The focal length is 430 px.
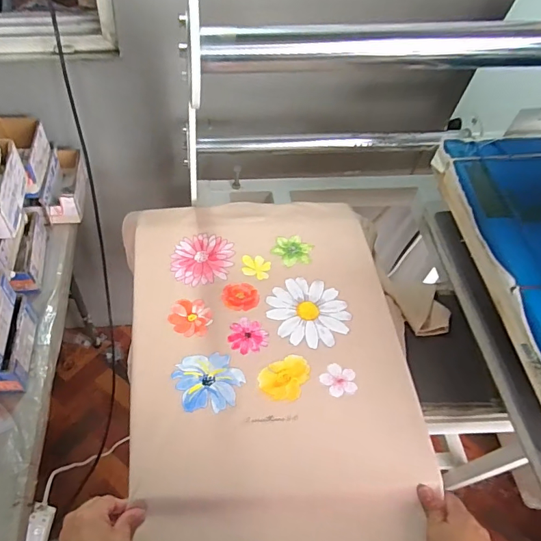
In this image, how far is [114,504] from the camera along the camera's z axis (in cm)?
46.3

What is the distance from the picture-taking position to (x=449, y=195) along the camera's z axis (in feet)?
2.596

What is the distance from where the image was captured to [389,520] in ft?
1.762

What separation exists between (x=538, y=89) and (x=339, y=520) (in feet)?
2.488

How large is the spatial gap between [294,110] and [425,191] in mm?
362

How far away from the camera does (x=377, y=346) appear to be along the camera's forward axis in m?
0.683

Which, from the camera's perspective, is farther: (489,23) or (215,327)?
(489,23)

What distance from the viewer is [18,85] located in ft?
2.876

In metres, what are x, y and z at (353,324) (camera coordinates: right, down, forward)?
(0.123, 0.092, 0.701)

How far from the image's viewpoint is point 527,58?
76.8 centimetres

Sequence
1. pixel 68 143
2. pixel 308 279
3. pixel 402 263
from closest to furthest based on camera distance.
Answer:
pixel 308 279 < pixel 68 143 < pixel 402 263

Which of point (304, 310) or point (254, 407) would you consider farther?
point (304, 310)

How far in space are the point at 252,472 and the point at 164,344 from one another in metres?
0.223

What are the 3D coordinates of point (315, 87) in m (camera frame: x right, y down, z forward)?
(0.089, -0.404, 1.078)

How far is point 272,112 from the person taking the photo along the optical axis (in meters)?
1.081

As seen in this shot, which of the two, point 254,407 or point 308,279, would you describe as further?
point 308,279

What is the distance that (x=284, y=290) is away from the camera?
72.3cm

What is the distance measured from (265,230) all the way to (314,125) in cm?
44.6

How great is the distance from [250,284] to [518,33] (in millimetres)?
531

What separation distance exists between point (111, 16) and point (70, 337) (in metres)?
1.145

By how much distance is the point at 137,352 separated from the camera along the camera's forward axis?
0.608 metres

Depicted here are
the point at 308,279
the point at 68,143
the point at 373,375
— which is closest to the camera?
the point at 373,375

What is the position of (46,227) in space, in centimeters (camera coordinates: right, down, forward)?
(-49.0, -9.0, 89.3)
